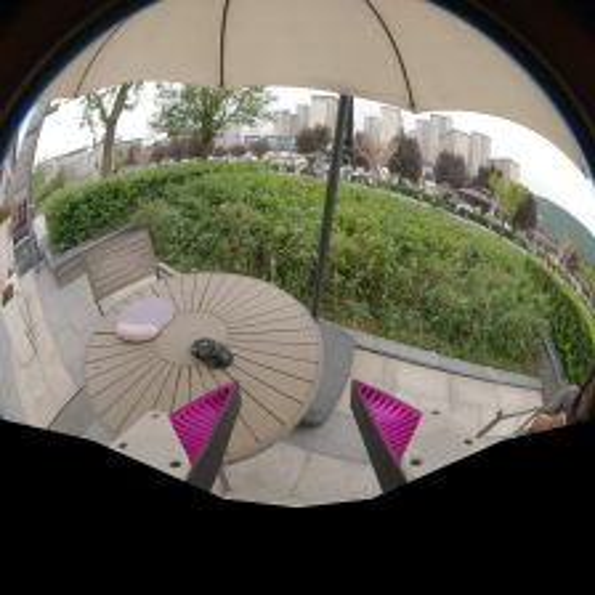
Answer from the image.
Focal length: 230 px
Of the pair the round wooden slatted table at (187, 378) and the parasol pole at (325, 248), the one farther out is the parasol pole.
The additional distance from the camera to the slatted chair at (112, 261), beyond the small dark mouse at (213, 351), is 43.6 centimetres.
From the viewpoint of this photo, the point at (211, 314) is 76.0 centimetres away.
Of the two, the point at (139, 235) and the point at (258, 431), the farther is the point at (139, 235).
